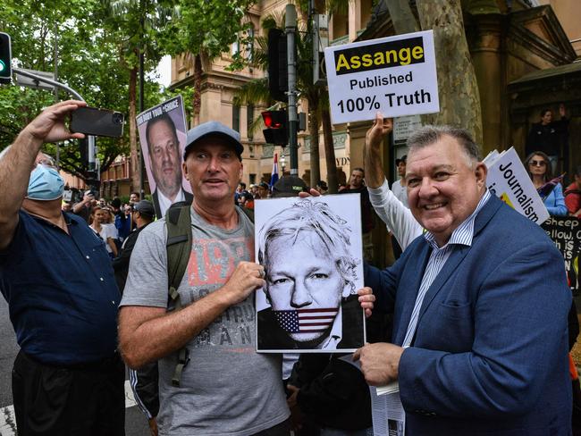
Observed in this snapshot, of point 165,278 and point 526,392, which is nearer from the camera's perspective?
point 526,392

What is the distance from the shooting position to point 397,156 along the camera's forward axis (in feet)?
34.0

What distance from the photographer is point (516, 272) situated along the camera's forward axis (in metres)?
1.40

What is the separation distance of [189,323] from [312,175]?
15310mm

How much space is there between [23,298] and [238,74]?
33.2 metres

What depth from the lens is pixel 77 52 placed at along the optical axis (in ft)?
90.5

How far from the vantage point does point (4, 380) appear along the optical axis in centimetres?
516

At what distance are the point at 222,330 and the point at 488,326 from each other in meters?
0.97

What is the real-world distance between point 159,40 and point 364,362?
34.2 feet

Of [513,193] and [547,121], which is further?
[547,121]

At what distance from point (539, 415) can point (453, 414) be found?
0.29 metres

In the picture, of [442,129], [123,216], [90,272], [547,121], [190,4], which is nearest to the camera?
[442,129]

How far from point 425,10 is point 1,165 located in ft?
14.4

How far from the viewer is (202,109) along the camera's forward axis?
32.8 m

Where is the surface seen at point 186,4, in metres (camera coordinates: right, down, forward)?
(-2.33, -4.79, 10.69)

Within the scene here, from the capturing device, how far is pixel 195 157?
2023mm

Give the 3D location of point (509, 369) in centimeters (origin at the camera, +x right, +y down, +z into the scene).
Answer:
(61, 42, 133)

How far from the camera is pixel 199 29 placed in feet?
36.8

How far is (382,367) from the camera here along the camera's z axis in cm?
161

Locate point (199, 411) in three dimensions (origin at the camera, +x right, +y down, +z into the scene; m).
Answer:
(-0.34, 0.72, 1.77)

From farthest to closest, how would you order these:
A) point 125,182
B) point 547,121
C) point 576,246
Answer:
point 125,182
point 547,121
point 576,246

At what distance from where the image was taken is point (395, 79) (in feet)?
10.6
